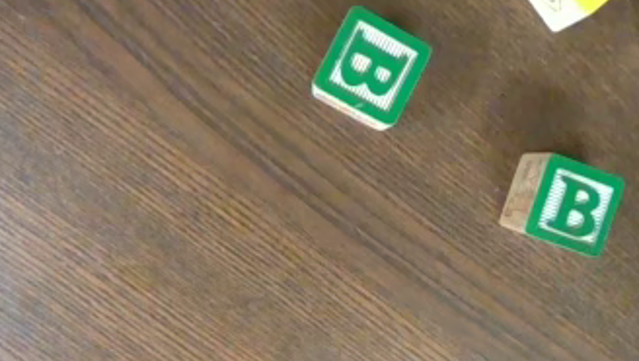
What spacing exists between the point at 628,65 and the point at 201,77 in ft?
0.539

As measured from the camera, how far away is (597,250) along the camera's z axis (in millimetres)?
210

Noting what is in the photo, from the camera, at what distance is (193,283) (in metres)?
0.241

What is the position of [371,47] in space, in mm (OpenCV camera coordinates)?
(17, -43, 208)

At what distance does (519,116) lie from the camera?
0.783 feet

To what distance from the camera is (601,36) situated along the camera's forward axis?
0.779ft

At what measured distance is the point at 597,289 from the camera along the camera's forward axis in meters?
0.240

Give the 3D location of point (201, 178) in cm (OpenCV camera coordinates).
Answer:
(-4.1, -0.1, 24.0)

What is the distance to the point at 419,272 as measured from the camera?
0.240 metres

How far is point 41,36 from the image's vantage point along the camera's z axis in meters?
0.239

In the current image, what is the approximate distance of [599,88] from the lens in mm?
238

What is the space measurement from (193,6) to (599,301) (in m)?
0.191

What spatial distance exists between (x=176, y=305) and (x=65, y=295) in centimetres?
3.8

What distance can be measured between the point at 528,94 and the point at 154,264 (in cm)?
15.3

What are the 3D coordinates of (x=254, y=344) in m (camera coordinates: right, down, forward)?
(-0.023, 0.061, 0.241)

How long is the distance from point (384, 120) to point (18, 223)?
133 millimetres

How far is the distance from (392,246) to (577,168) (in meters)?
0.075

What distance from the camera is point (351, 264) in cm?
24.0
